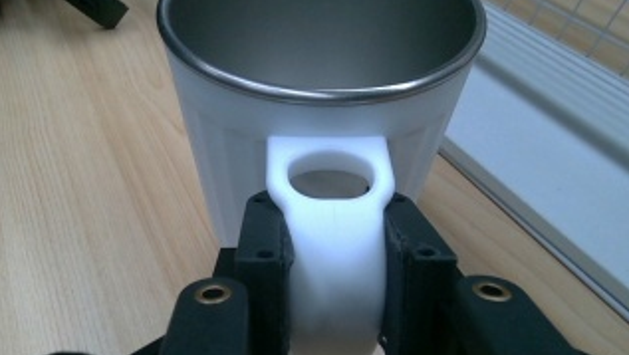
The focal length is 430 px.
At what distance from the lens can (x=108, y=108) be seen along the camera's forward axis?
26.6 cm

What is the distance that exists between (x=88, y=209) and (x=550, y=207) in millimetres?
237

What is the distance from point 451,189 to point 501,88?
92mm

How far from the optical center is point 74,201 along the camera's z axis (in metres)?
0.216

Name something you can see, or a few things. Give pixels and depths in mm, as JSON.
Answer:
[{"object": "white handle", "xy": [332, 250], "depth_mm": 75}]

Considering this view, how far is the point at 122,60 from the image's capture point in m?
0.301

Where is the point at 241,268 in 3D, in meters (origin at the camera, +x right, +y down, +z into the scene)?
(-0.012, 0.014, 0.067)

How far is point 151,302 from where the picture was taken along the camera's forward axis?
0.185 meters

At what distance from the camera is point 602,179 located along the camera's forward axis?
0.793 feet

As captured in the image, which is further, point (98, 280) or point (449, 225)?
point (449, 225)

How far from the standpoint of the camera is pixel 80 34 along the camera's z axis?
0.318 metres

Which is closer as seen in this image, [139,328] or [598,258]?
[139,328]

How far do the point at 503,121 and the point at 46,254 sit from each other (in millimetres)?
261

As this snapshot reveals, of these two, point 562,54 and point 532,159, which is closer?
point 532,159

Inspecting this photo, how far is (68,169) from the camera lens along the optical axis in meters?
0.230

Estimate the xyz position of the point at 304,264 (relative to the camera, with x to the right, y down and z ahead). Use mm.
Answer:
(-2, 15, 75)

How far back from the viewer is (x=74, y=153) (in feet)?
0.781

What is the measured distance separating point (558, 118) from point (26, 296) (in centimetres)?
30.6
